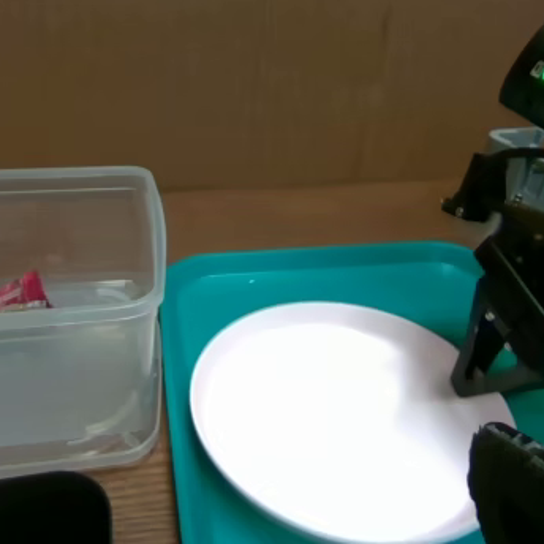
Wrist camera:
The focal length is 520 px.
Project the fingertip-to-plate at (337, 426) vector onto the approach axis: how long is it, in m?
0.161 m
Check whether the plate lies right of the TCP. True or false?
True
